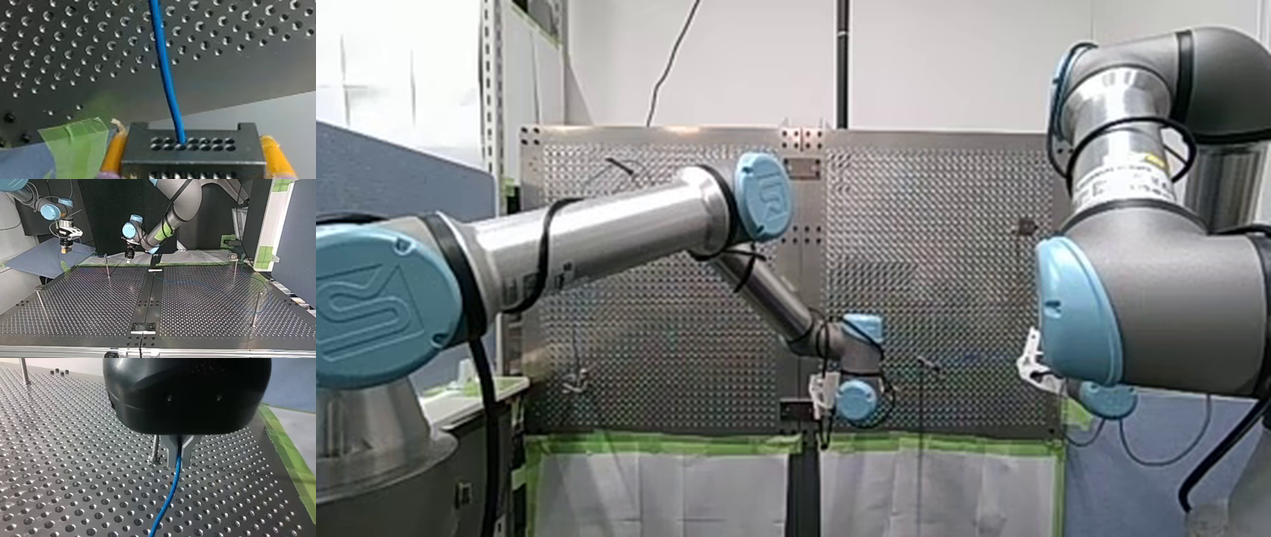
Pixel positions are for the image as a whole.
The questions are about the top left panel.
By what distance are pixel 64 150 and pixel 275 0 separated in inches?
10.71

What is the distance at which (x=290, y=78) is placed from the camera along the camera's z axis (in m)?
0.367

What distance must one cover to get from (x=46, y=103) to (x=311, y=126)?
10.74 inches

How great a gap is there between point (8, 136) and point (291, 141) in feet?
0.996

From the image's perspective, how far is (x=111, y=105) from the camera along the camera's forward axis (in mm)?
402

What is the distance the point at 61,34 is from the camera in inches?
14.00

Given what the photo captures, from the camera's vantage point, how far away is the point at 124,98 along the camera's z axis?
0.394 m

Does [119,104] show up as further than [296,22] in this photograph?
Yes

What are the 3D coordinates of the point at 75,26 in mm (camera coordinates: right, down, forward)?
(-70, -53, 345)

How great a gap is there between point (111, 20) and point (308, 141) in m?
0.248

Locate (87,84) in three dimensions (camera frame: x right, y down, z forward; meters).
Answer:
(-0.067, -0.004, 0.386)

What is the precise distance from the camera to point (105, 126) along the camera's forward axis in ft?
1.382

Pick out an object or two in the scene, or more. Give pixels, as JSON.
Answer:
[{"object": "connector", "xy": [192, 147]}]

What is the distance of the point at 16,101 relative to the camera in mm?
405

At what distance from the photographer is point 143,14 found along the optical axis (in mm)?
335

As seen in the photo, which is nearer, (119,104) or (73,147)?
(119,104)

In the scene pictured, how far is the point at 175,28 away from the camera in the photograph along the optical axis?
1.128ft

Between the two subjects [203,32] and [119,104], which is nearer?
[203,32]
